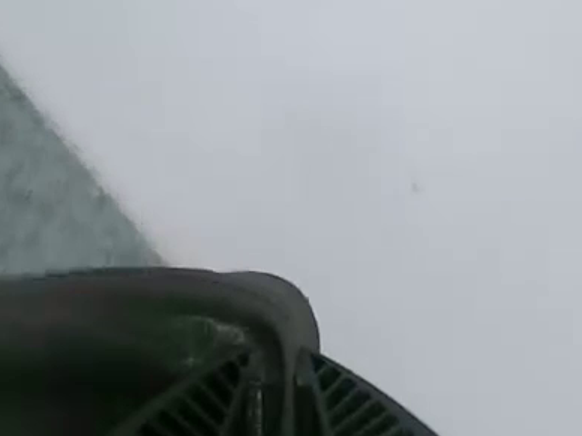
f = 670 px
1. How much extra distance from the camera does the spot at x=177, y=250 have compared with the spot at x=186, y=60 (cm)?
4.6 centimetres
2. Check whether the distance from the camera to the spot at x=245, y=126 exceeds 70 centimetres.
No
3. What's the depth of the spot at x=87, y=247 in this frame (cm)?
29.3 centimetres
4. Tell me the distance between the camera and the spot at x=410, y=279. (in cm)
30.4 centimetres
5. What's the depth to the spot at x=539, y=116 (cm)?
26.8 centimetres
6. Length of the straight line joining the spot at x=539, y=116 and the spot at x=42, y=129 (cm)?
20.6 centimetres
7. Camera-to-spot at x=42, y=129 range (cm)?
29.3 centimetres
